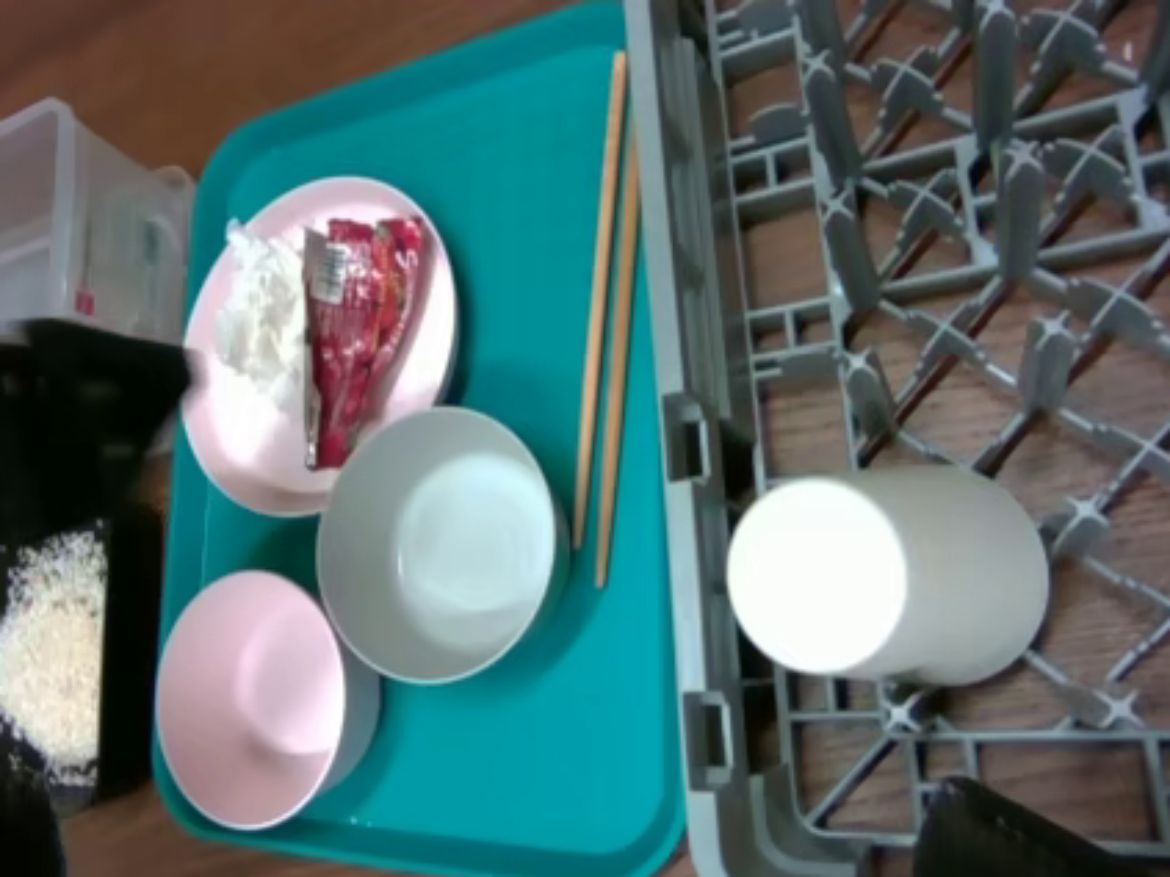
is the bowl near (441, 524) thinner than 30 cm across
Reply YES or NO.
YES.
